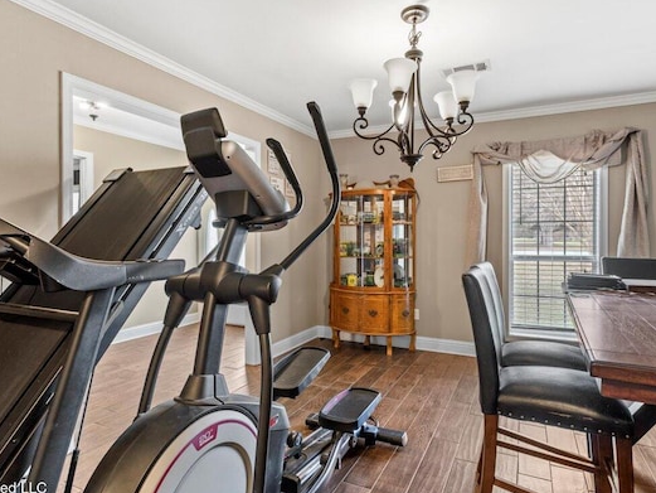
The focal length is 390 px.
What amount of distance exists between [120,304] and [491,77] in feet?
9.88

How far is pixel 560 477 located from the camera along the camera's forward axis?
196 centimetres

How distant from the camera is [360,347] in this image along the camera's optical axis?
4.36 m

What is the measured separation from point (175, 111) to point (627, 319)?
9.67 ft

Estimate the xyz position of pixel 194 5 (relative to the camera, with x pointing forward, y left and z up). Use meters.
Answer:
(2.13, 0.73, 1.32)

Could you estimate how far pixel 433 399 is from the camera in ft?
9.67

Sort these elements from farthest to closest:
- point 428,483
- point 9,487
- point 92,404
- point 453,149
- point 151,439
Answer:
point 453,149, point 92,404, point 428,483, point 9,487, point 151,439

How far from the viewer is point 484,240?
385 centimetres

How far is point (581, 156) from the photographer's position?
11.3 feet

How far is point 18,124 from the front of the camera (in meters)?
2.04

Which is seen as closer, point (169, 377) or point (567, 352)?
point (567, 352)

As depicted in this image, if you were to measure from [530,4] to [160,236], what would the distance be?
2251 millimetres

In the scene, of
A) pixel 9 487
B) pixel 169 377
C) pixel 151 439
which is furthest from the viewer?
pixel 169 377

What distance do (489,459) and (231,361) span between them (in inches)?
109

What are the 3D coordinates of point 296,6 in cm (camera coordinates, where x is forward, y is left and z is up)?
(212, 17, 132)

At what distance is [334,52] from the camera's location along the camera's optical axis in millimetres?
2640

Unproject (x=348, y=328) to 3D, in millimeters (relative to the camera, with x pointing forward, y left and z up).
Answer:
(4237, -225, -890)

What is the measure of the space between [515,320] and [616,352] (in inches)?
124

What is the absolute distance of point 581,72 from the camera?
2.91m

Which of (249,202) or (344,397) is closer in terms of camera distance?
(249,202)

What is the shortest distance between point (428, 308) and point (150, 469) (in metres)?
3.64

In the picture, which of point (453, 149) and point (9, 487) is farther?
point (453, 149)

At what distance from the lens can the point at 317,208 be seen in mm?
4719
